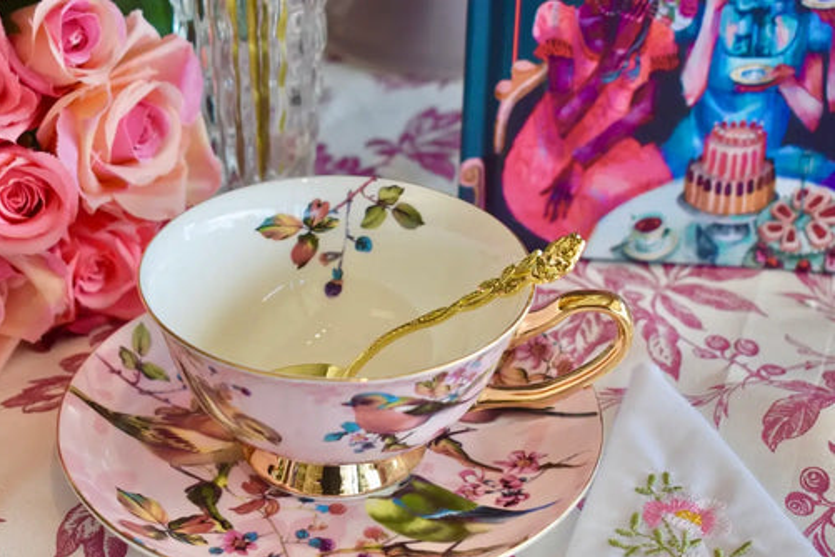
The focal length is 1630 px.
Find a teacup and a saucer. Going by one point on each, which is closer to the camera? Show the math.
Teacup: pixel (334, 311), depth ≈ 48.6 cm
Saucer: pixel (282, 531), depth ≈ 42.0 cm
Compare the depths: 42.0 < 48.6
Closer: saucer
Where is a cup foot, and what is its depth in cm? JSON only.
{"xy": [332, 474], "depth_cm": 43.2}
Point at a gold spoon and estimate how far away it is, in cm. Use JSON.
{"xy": [479, 297], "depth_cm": 43.1}
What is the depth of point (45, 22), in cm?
45.7
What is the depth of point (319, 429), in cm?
40.5
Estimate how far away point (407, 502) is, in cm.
43.0
